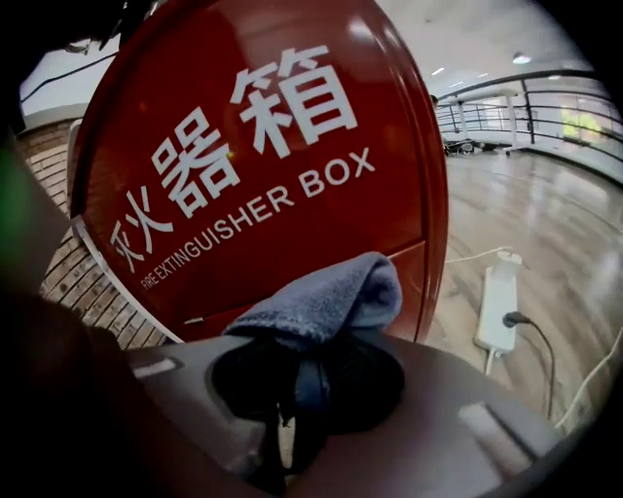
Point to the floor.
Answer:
(545, 215)

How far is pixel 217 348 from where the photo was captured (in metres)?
0.056

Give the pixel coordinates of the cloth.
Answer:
(326, 302)
